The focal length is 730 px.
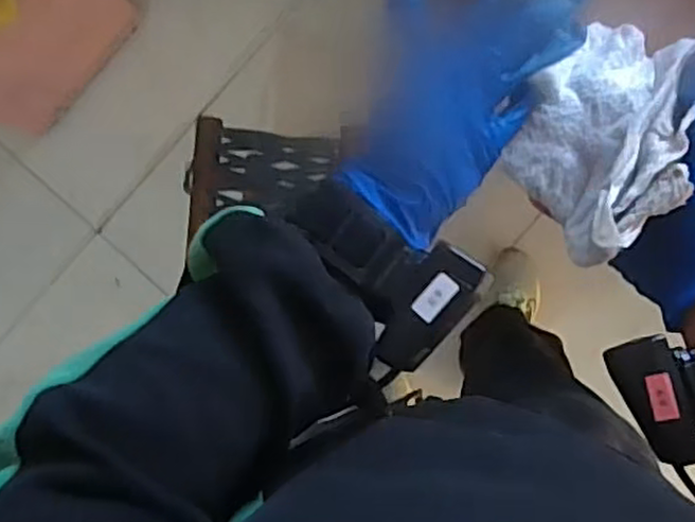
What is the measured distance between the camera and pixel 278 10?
1478mm

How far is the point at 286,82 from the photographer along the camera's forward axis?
1.513 m

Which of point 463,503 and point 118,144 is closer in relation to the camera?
point 463,503

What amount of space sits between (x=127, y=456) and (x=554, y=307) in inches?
44.54

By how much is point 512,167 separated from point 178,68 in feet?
3.813

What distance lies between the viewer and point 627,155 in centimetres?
39.6

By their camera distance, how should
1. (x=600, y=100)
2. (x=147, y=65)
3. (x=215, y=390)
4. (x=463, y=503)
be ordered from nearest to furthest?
1. (x=463, y=503)
2. (x=215, y=390)
3. (x=600, y=100)
4. (x=147, y=65)

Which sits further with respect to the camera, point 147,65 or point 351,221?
point 147,65

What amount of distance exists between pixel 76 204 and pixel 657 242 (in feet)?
4.363

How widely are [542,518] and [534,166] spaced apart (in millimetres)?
271

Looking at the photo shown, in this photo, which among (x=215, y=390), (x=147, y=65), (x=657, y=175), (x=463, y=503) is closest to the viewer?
(x=463, y=503)

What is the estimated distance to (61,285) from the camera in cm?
158.3

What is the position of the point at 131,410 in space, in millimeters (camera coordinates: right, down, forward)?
(-95, 66, 329)

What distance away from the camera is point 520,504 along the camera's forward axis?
0.885ft

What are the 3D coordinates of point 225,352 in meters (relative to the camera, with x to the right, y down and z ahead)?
(-0.058, 0.044, 0.349)

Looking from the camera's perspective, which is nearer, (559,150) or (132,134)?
(559,150)

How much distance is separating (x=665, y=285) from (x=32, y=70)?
1187 millimetres

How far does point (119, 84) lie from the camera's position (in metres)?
1.491

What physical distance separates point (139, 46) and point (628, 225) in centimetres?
130.9

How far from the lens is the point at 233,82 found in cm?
151.8

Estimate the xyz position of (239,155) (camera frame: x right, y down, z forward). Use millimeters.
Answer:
(-161, -159, 1112)

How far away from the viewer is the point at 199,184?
1.116 m

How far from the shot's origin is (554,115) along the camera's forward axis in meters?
0.469
